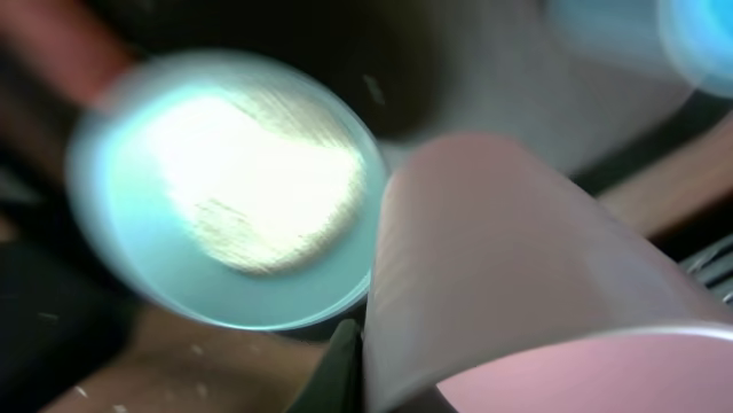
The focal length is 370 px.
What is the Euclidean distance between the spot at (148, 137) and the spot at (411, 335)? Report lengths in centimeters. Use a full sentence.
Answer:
The vector from the spot at (148, 137) to the spot at (411, 335) has a length of 17.1 cm.
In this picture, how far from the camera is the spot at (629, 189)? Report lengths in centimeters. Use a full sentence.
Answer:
Relative to the camera, the spot at (629, 189) sits at a depth of 21.1 cm.
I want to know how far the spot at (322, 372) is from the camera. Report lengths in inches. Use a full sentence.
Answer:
Looking through the camera, the spot at (322, 372) is about 2.6 in away.
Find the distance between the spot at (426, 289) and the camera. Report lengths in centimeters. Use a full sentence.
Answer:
The depth of the spot at (426, 289) is 6.8 cm.
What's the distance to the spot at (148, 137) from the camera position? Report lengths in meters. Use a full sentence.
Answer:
The spot at (148, 137) lies at roughly 0.178 m from the camera.
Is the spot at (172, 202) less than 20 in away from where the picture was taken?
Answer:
yes
